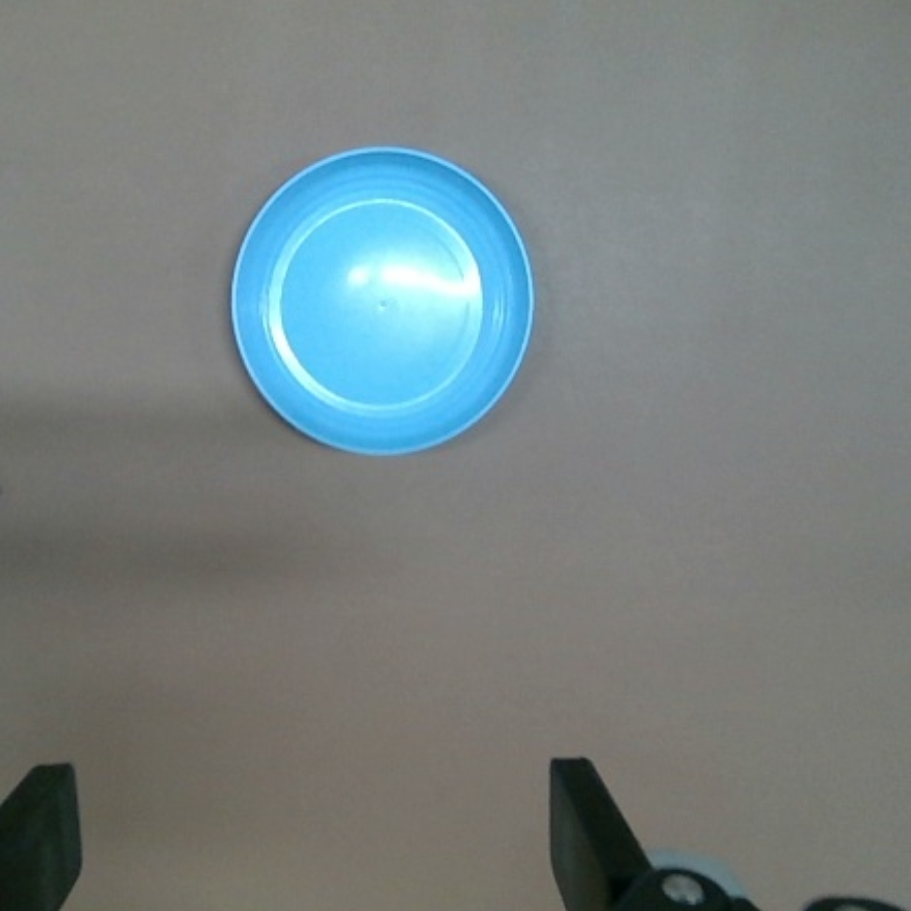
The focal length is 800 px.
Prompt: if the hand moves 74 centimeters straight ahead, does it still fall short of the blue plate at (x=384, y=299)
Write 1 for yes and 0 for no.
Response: 0

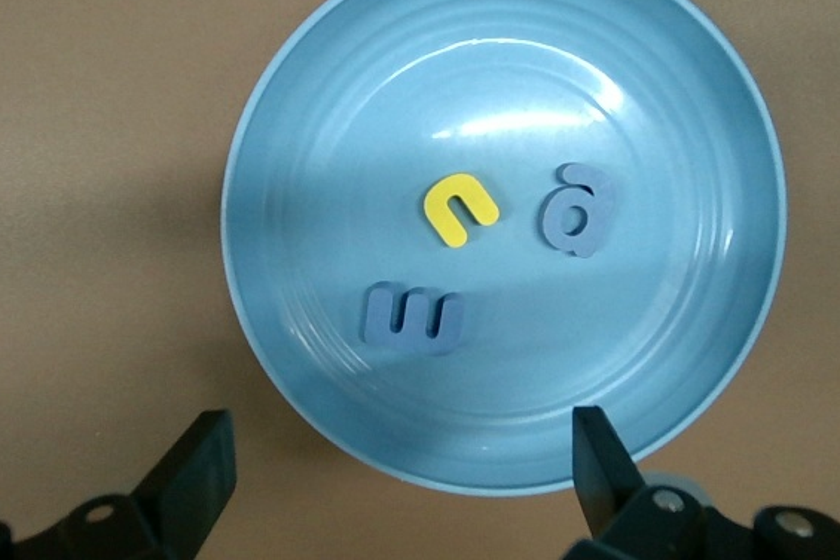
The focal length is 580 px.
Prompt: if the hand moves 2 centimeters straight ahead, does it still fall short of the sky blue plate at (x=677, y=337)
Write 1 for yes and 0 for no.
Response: 1

